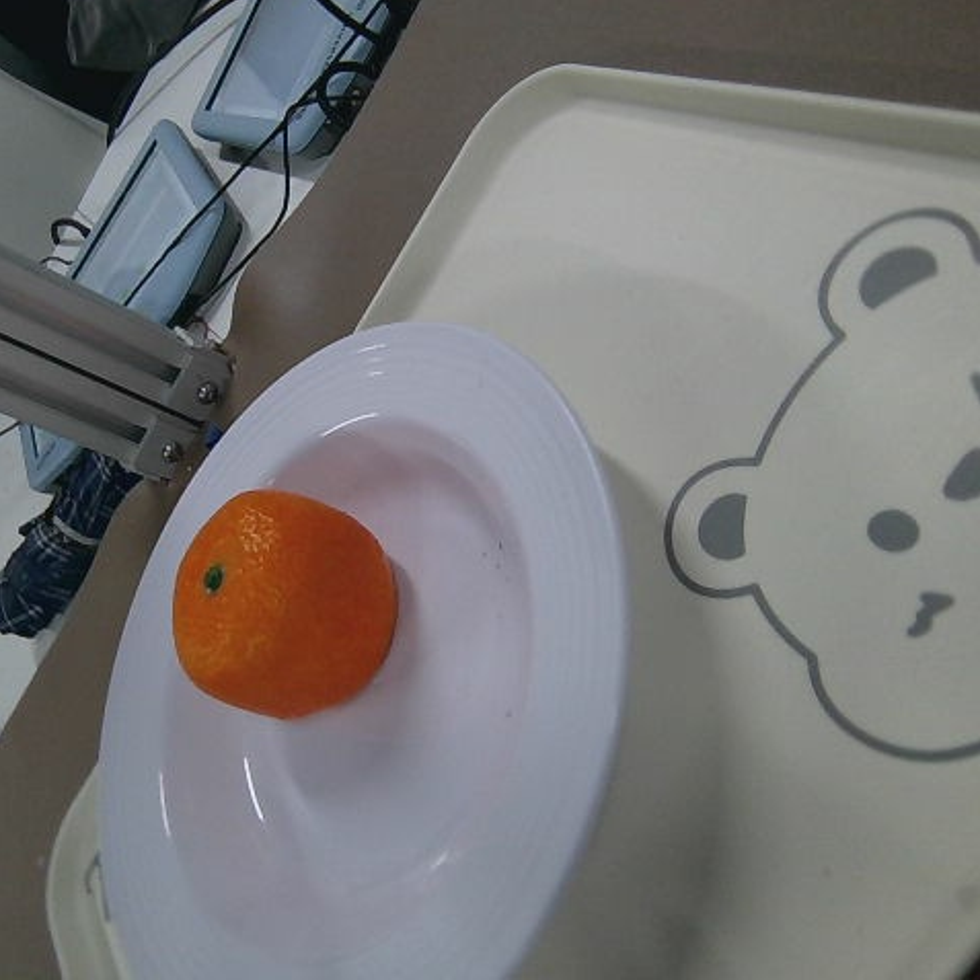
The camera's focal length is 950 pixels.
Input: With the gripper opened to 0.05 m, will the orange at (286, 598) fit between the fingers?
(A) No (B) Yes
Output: (A) No
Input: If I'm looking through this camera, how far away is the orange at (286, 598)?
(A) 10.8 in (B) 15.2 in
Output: (A) 10.8 in
